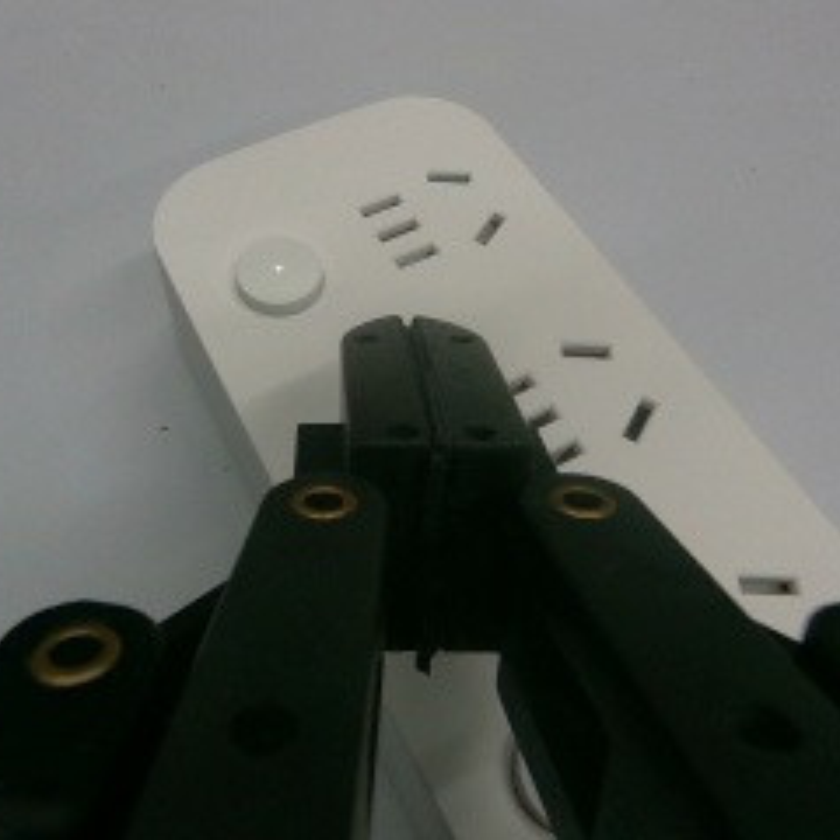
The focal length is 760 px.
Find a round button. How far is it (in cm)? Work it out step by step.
Position in the image: (278, 267)
Edges: (236, 276), (323, 276)
Size in pixels = 323 − 236 = 87 px
True size ≈ 1.5 cm
Depth = focal length × true size ÷ size in pixels = 760 × 1.5 ÷ 87 = 13.1 cm
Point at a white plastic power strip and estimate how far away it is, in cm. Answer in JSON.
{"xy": [383, 215], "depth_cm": 13.5}
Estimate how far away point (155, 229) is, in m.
0.14
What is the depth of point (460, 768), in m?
0.09
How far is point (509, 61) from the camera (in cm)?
20.5
